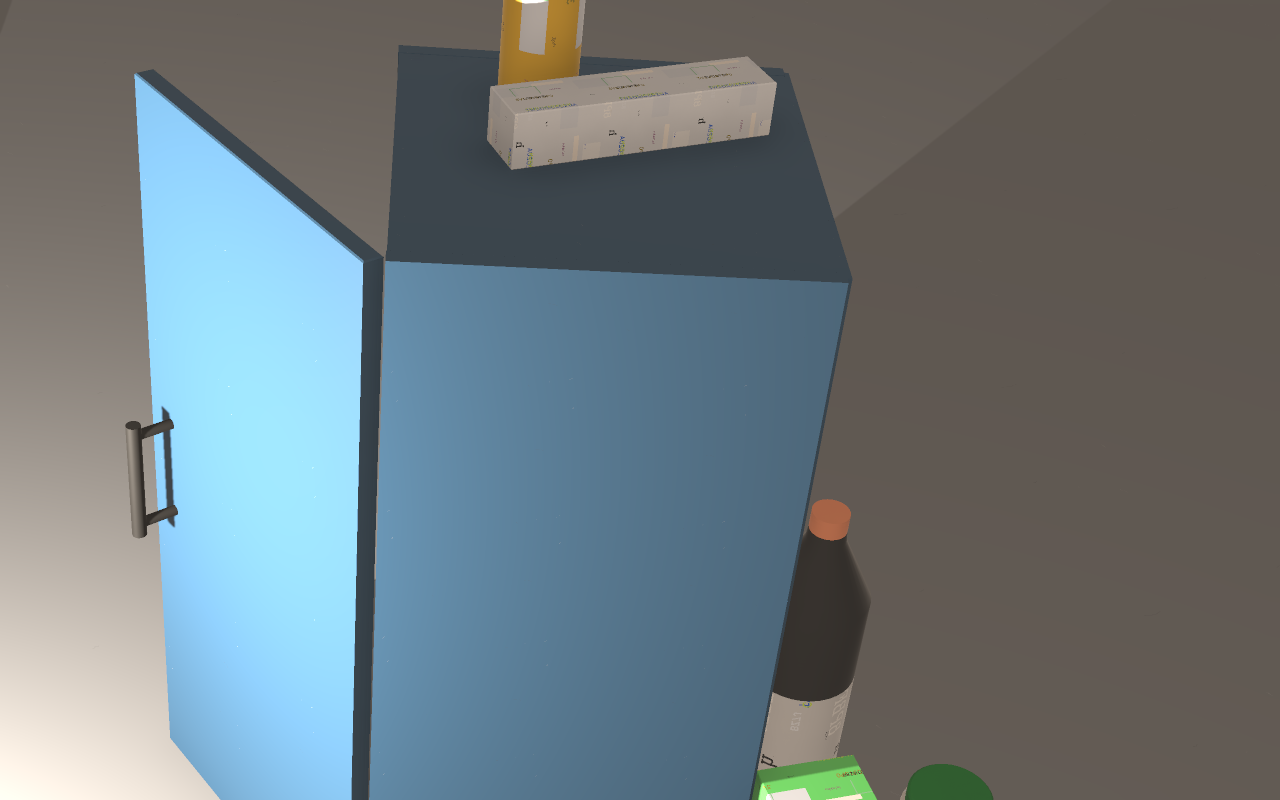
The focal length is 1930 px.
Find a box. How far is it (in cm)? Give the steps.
Pixel: (629, 111)
Edge pixels: (488, 129), (774, 96)
Span in pixels = sqrt((774 - 488)^2 + (129 - 96)^2) = 288 px
Actual span: about 19.2 cm
Depth = focal length * actual span / span in pixels = 1930 * 19.2 / 288 = 128.7 cm
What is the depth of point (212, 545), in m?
1.415
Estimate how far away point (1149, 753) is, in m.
1.729
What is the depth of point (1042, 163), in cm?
266.1
